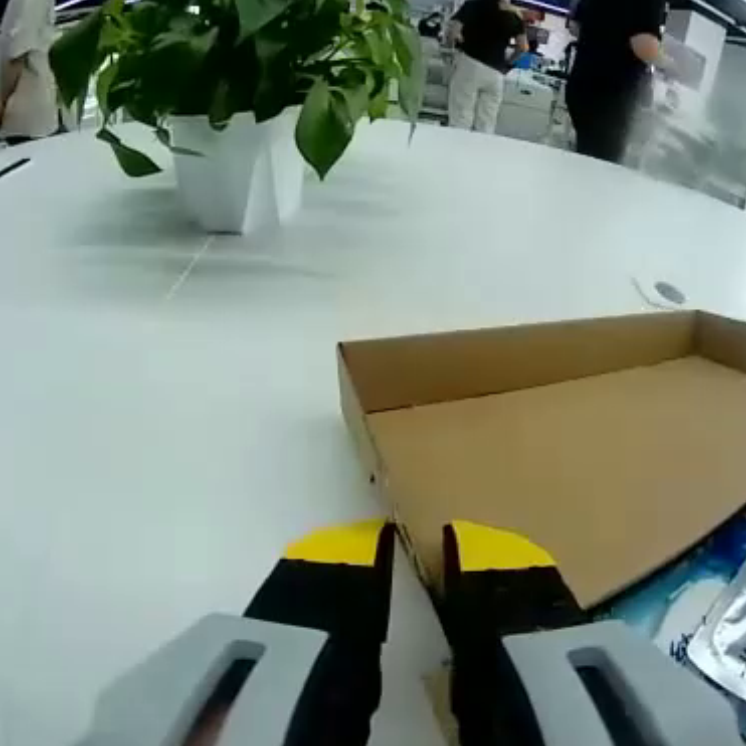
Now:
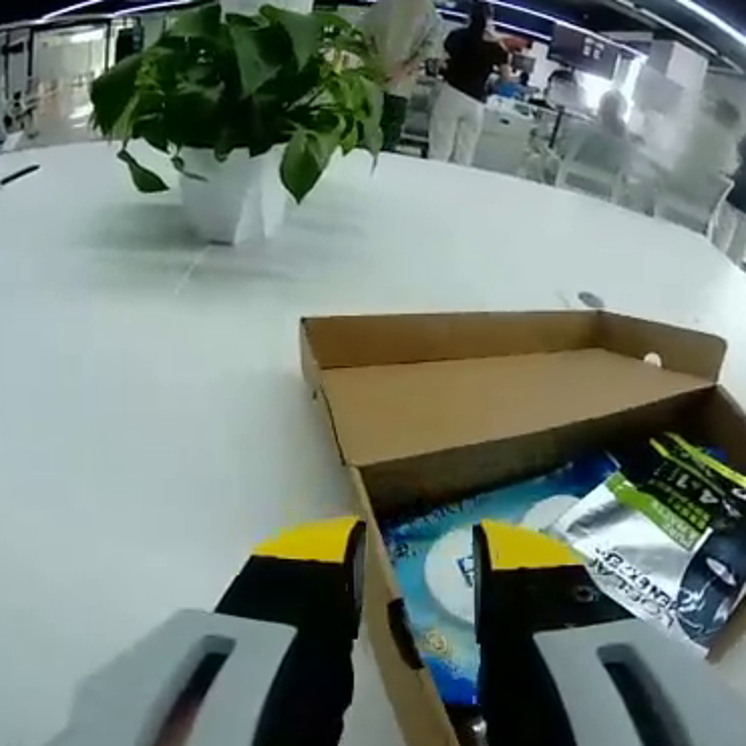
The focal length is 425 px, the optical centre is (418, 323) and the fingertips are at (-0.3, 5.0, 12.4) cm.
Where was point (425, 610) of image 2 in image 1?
out of view
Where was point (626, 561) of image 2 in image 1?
out of view
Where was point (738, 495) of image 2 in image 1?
out of view
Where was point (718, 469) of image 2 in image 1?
out of view
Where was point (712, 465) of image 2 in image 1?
out of view
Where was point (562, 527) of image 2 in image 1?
[706, 628]
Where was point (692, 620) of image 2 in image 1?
out of view
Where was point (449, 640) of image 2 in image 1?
out of view
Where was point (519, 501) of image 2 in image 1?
[658, 602]
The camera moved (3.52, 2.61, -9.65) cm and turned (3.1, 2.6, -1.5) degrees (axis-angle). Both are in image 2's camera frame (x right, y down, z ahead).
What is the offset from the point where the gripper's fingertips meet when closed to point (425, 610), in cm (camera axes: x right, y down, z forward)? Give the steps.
In image 1: out of view, so can't triangulate
Depth by eye ≈ 17.0 cm
Right of the camera ≈ 0.3 cm
Down from the camera ≈ 13.7 cm
From the fingertips = (right, down, depth) − fingertips = (0.3, 13.7, 17.0) − (-0.3, 5.0, 12.4) = (0.6, 8.7, 4.6) cm
If I closed now, would that point be between the fingertips? no
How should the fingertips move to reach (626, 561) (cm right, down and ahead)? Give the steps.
In image 1: out of view, so can't triangulate
Depth by eye ≈ 18.1 cm
Right of the camera ≈ 11.1 cm
Down from the camera ≈ 12.7 cm
From the fingertips = (right, down, depth) − fingertips = (11.1, 12.7, 18.1) − (-0.3, 5.0, 12.4) = (11.4, 7.7, 5.7) cm
If I closed now, would that point be between the fingertips? no
